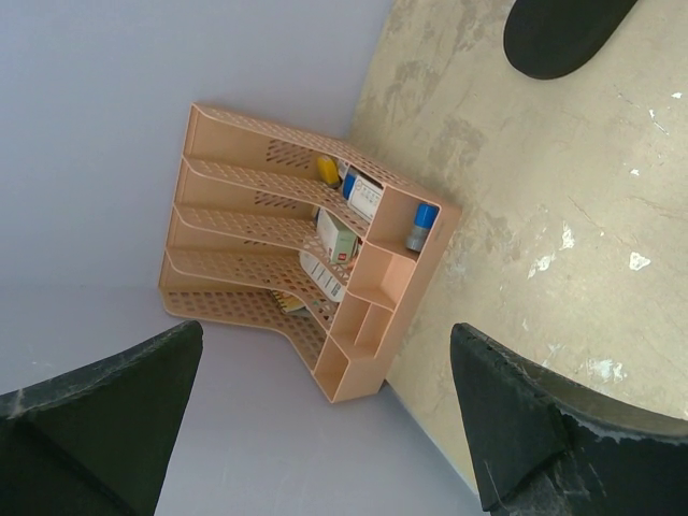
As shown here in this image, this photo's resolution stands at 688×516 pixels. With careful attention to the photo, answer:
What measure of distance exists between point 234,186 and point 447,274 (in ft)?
1.271

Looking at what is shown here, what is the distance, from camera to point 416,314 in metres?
0.616

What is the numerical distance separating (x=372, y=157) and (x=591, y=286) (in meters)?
0.405

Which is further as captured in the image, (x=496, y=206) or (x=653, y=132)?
(x=496, y=206)

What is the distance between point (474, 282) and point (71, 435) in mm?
507

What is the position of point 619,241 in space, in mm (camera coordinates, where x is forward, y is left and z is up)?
(405, -265, 20)

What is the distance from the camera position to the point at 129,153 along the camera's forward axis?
0.613 m

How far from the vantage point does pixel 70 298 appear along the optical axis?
2.098 feet

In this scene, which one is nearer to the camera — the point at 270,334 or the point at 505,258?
the point at 505,258

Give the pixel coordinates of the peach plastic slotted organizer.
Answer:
(280, 247)

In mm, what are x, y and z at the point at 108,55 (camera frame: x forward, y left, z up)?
(541, 316, 270)

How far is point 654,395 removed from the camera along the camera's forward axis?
1.245ft

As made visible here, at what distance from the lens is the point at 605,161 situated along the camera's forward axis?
417 mm

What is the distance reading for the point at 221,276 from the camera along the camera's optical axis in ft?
2.258

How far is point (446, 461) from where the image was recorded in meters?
0.574

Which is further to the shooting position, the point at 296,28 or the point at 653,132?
the point at 296,28

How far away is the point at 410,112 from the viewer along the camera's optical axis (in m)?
0.639

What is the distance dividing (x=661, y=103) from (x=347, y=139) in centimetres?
48.9
